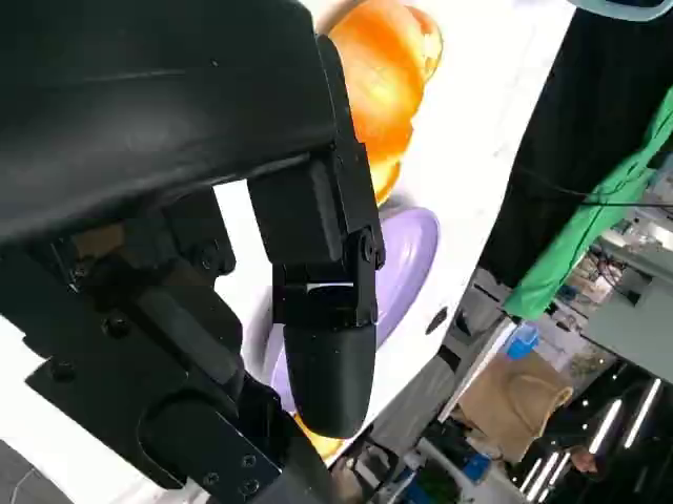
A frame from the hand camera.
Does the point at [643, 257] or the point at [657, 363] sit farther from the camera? The point at [643, 257].
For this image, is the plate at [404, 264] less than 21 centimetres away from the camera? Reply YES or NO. NO.
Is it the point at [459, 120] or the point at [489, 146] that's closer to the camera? The point at [459, 120].
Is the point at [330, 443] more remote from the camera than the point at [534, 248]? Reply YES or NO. NO.
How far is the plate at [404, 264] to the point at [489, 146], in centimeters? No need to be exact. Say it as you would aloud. Fifteen centimetres.
